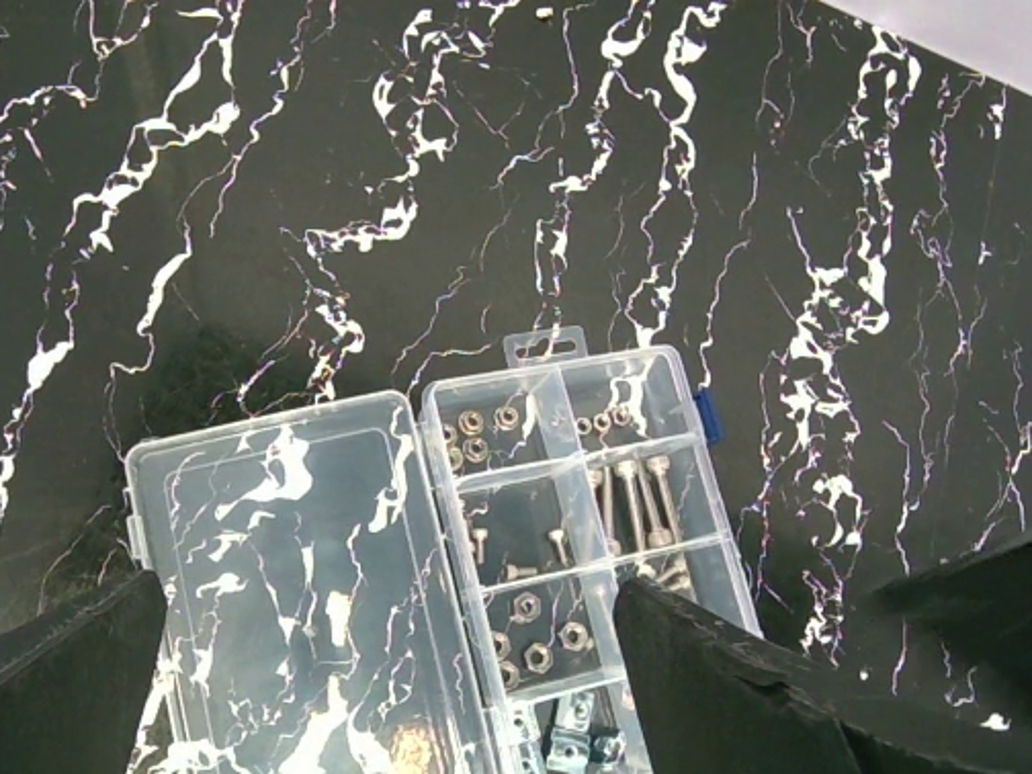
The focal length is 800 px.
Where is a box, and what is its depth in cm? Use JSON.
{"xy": [349, 727], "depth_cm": 37.1}
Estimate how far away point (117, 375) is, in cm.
38.5
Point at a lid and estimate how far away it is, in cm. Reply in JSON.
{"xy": [285, 527], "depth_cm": 38.4}
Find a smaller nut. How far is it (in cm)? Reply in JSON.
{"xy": [535, 656], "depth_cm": 39.1}
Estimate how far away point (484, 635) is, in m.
0.353
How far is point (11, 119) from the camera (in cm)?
40.1
